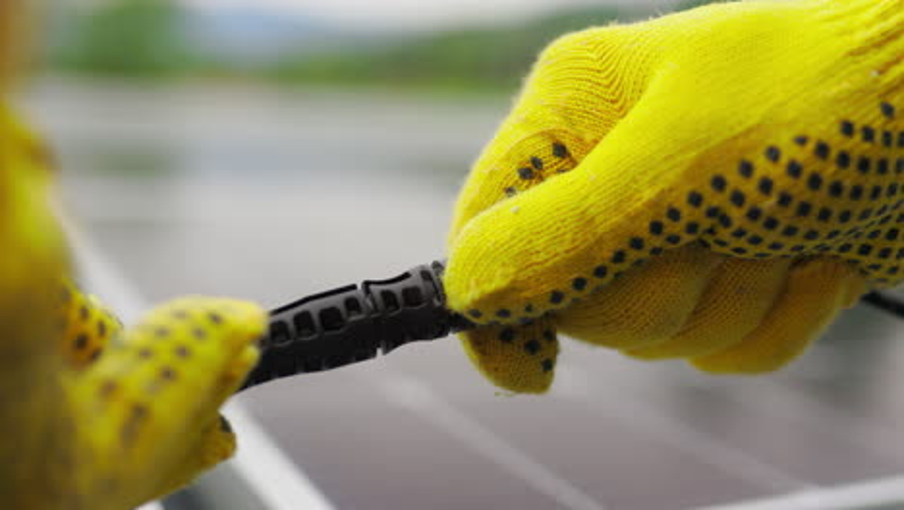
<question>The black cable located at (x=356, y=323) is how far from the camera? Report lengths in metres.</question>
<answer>Measured from the camera, the black cable located at (x=356, y=323) is 0.369 m away.</answer>
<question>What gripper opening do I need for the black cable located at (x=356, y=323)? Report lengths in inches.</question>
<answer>The width across the black cable located at (x=356, y=323) works out to 0.7 in.</answer>
